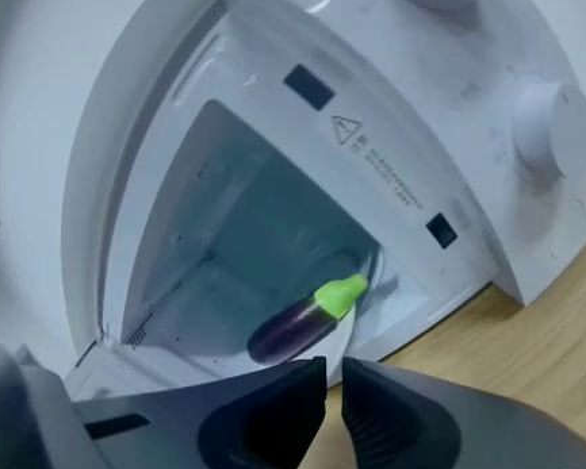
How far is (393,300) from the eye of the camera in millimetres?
150

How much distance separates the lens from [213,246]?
1.320 ft

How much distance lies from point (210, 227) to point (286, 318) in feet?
0.840

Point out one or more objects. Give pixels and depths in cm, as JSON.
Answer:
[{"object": "eggplant", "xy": [302, 318], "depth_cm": 14.3}]

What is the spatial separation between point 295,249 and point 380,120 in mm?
320

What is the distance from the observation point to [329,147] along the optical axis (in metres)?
0.094

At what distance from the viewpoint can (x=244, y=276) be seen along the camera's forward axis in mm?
428

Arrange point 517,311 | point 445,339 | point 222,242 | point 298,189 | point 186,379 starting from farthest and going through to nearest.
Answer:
point 222,242 > point 298,189 > point 186,379 > point 445,339 > point 517,311

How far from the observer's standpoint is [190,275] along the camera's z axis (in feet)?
1.126

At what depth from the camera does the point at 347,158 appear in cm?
9.5

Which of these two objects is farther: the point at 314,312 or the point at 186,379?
the point at 186,379

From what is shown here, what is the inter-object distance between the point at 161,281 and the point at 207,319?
0.326 feet

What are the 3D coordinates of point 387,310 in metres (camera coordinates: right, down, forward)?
(0.077, 0.062, 0.148)

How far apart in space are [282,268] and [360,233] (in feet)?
0.616

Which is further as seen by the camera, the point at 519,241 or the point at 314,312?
the point at 314,312

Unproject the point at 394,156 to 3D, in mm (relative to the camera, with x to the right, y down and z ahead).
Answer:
(48, -40, 89)

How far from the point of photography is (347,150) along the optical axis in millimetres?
93

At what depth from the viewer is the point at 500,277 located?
8.9 centimetres
